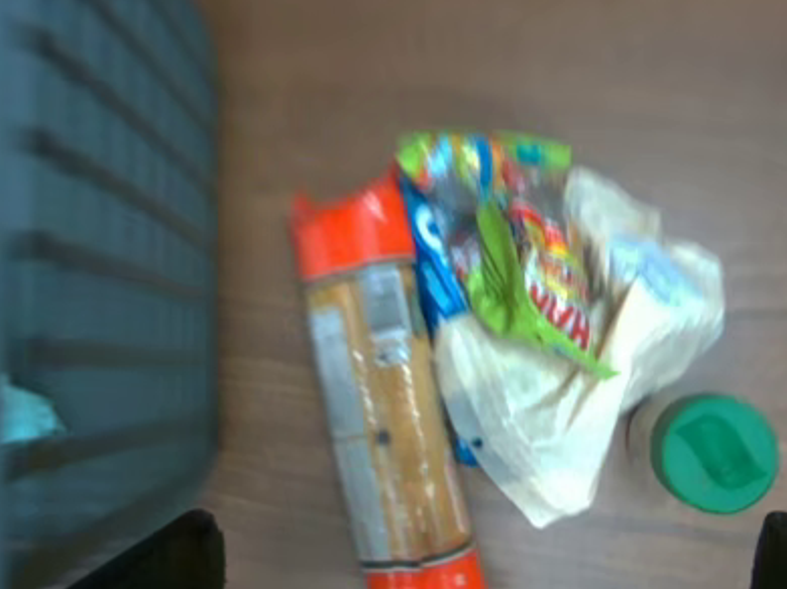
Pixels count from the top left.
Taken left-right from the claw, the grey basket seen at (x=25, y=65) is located 15.0 centimeters left.
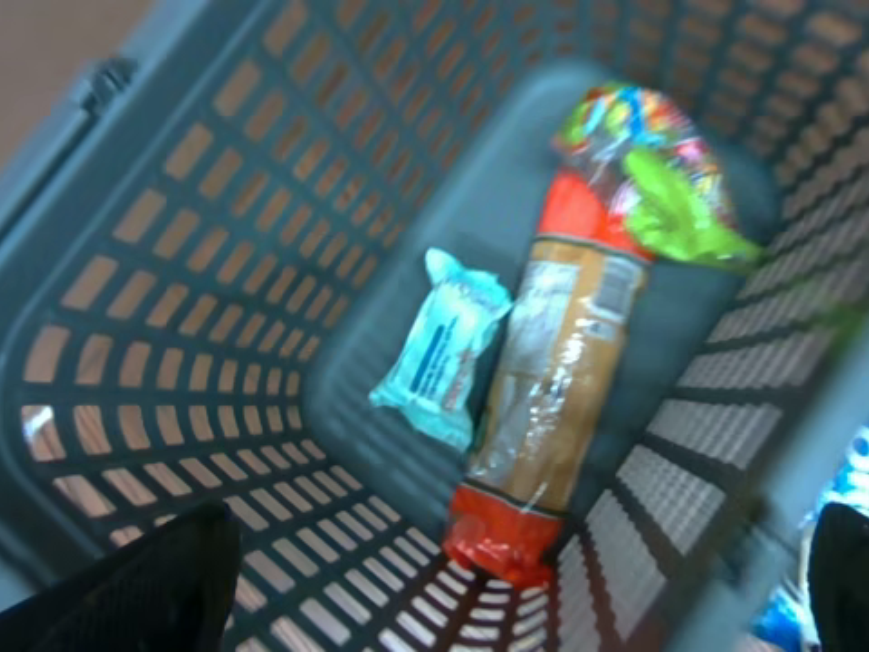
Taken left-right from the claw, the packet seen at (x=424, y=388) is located 6.2 centimeters left.
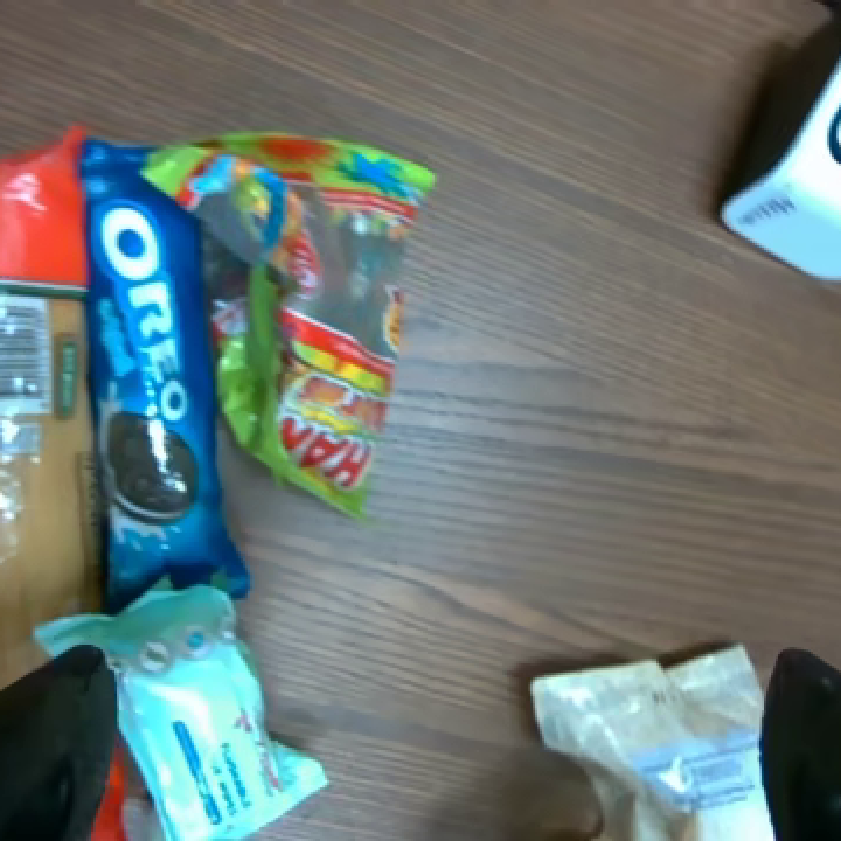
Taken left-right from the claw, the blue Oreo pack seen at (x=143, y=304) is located 11.4 centimeters left.
